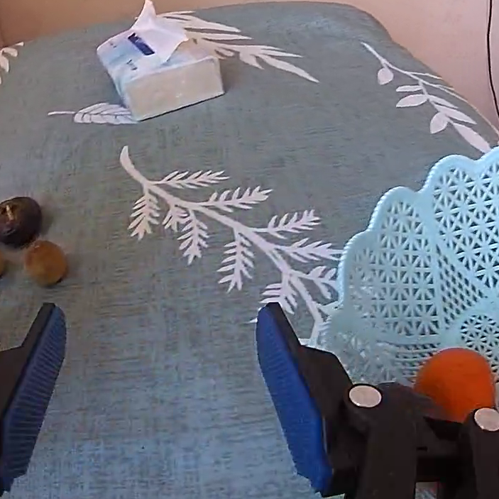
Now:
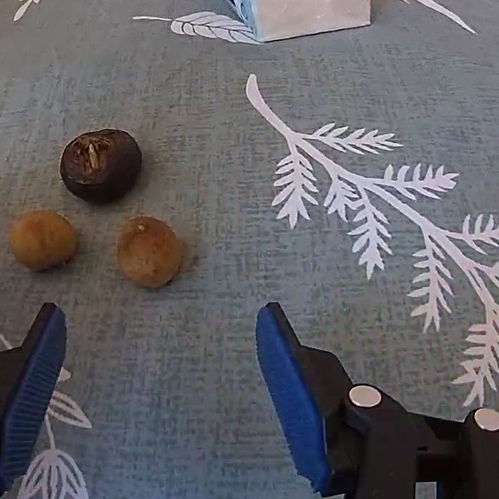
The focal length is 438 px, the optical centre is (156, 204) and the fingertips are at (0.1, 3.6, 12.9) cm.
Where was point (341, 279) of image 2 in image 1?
[171, 266]
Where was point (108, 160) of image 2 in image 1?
[19, 216]
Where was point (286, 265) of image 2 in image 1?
[132, 262]
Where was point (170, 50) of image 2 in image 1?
[71, 135]
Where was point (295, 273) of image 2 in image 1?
[137, 267]
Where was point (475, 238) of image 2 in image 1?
[278, 229]
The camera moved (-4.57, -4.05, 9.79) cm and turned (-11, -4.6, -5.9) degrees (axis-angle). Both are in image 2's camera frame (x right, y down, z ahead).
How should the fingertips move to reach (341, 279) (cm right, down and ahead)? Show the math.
Same point in image 1: (171, 266)
Lens distortion: too large to triangulate
Depth ≈ 15.9 cm
Right of the camera ≈ 7.3 cm
Down from the camera ≈ 2.9 cm
From the fingertips = (right, down, depth) − fingertips = (7.3, 2.9, 15.9) − (0.1, 3.6, 12.9) = (7.2, -0.7, 3.0) cm
Between the fingers? no
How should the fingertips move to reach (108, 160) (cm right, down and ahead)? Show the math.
Same point in image 1: (19, 216)
Lens distortion: too large to triangulate
Depth ≈ 19.9 cm
Right of the camera = (x − centre x) × depth ÷ focal length = (108 − 156) × 19.9 ÷ 438 = -2.2 cm
Down from the camera = (y − centre y) × depth ÷ focal length = (160 − 204) × 19.9 ÷ 438 = -2.0 cm
From the fingertips = (right, down, depth) − fingertips = (-2.2, -2.0, 19.9) − (0.1, 3.6, 12.9) = (-2.3, -5.6, 7.0) cm
Between the fingers? no
